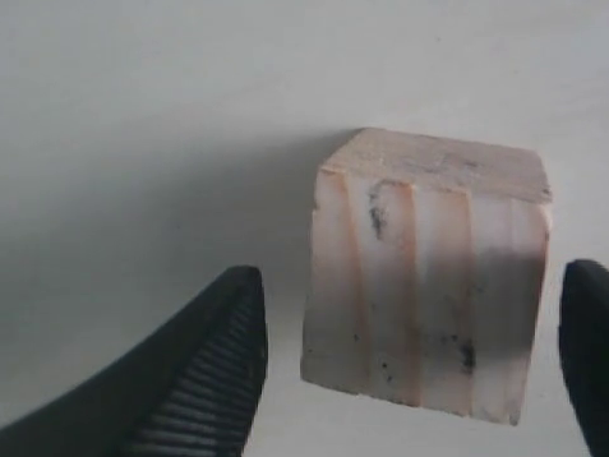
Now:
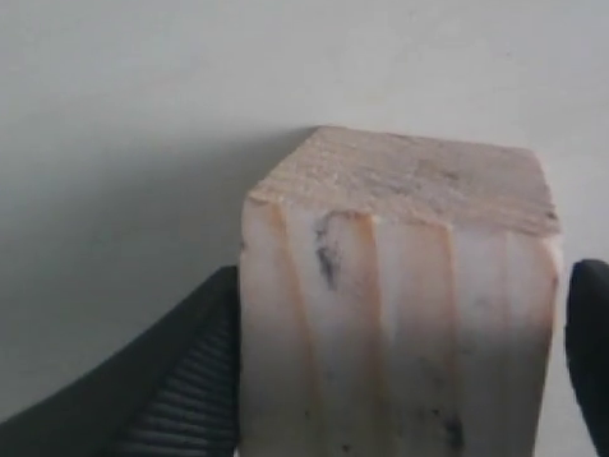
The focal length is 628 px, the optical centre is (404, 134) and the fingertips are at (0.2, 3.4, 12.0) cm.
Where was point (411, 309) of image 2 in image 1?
[438, 255]
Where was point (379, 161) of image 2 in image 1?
[414, 152]
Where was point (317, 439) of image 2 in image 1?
[363, 358]
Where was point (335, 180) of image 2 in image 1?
[381, 162]
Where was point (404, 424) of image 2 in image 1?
[429, 346]
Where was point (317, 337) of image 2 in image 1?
[366, 276]
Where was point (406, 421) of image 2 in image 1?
[431, 344]
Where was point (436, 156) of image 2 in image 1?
[458, 151]
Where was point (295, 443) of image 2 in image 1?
[346, 361]
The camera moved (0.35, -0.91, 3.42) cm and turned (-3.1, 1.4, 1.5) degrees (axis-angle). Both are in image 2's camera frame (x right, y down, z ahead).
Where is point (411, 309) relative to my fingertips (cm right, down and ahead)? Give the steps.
Match in image 1: (438, 255)
Lens distortion: small
With the camera's turn undone = (438, 255) rotated by (3.1, -1.4, -1.5) degrees = (425, 219)
Parallax in y = 219 − 309 = -90 px
Pixels from centre = 219 − 134 = 85 px
Depth = (focal length × move down − pixels from centre × move ahead) / parallax = (628 × (-0.91) − 85 × 3.42) / (-90) = (-571.48 − 290.7) / (-90) = -862.18 / (-90) = 9.6 cm
Right of the camera = (x − centre x) × depth / focal length = (411 − 404) × 9.6 / 628 = 0.1 cm
Down from the camera = (y − centre y) × depth / focal length = (309 − 134) × 9.6 / 628 = 2.7 cm
From the fingertips = (right, down, depth) − fingertips = (0.1, 2.7, 9.6) − (0.2, 3.4, 12.0) = (-0.1, -0.7, -2.4) cm
Between the fingers? maybe
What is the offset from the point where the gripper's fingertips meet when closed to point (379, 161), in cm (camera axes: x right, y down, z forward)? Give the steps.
Match in image 1: (414, 152)
Lens distortion: small
With the camera's turn undone = (414, 152) rotated by (3.1, -1.4, -1.5) degrees = (399, 118)
Parallax in y = 118 − 161 = -43 px
Pixels from centre = 118 − 134 = -16 px
Depth = (focal length × move down − pixels from centre × move ahead) / parallax = (628 × (-0.91) − (-16) × 3.42) / (-43) = (-571.48 − (-54.72)) / (-43) = -516.76 / (-43) = 12.0 cm
Right of the camera = (x − centre x) × depth / focal length = (379 − 404) × 12.0 / 628 = -0.5 cm
Down from the camera = (y − centre y) × depth / focal length = (161 − 134) × 12.0 / 628 = 0.5 cm
From the fingertips = (right, down, depth) − fingertips = (-0.5, 0.5, 12.0) − (0.2, 3.4, 12.0) = (-0.7, -2.9, 0.0) cm
Between the fingers? no
